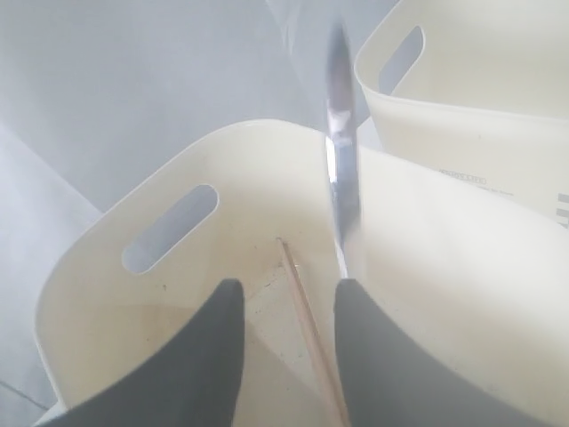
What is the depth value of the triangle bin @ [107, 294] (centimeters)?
26.8 cm
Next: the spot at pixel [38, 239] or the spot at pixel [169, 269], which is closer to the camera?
the spot at pixel [169, 269]
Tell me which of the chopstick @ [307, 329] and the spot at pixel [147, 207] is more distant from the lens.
the chopstick @ [307, 329]
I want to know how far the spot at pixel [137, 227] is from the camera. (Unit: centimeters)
27.9 cm
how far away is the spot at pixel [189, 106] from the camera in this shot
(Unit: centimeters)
38.7 cm
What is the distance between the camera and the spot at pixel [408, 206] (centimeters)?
23.0 cm
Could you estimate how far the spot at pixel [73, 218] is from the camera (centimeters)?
37.0 cm
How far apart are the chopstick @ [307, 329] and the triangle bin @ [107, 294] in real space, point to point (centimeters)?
14.8 cm
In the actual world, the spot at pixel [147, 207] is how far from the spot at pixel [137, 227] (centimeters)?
1.4 cm
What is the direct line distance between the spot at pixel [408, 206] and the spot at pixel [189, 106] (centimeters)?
23.2 cm
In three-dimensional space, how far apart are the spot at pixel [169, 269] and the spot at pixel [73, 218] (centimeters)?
11.7 cm
